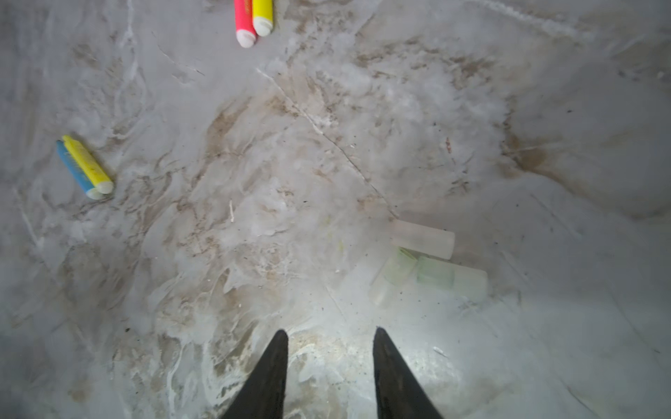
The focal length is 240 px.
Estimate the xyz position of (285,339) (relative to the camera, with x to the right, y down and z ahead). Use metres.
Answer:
(-0.017, 0.047, 0.090)

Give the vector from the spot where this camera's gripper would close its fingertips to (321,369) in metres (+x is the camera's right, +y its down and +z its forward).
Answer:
(-0.005, 0.061, 0.079)

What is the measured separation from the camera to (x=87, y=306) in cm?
29.2

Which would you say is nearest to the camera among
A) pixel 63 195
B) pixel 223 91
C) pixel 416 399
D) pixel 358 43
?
pixel 416 399

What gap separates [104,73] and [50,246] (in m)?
0.24

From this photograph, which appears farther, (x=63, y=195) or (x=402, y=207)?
(x=63, y=195)

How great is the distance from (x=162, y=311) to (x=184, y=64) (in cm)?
23.7

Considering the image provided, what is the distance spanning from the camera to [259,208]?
198 mm

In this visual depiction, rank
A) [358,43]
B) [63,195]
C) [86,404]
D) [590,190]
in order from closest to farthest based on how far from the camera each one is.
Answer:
[590,190] → [358,43] → [86,404] → [63,195]

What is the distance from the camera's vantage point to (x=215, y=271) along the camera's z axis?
0.705ft

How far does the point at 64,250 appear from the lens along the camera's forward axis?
0.32 meters

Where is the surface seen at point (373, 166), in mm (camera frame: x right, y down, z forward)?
(29, -26, 163)

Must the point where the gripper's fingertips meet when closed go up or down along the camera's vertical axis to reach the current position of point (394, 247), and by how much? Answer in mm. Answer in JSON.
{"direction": "up", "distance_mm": 26}

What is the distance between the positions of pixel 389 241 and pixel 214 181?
165mm

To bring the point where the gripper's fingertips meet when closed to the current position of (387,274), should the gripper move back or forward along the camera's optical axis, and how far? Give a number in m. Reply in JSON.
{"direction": "forward", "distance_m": 0.063}

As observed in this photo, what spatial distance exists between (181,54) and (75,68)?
20.9cm

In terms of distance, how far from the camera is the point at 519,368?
12.9 centimetres

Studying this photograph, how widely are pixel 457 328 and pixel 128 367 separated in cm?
33.6

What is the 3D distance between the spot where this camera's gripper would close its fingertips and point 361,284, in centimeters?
7.3

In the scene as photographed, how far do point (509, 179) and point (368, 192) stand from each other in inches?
3.19

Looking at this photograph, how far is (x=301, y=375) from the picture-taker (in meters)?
0.18

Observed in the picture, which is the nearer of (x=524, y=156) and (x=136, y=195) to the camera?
(x=524, y=156)

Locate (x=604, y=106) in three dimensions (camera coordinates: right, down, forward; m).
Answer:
(0.139, -0.048, 0.120)

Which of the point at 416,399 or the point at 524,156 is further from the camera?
the point at 524,156

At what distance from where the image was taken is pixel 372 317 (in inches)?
6.31

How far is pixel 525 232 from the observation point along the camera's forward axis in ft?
0.43

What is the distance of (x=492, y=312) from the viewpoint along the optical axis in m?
0.14
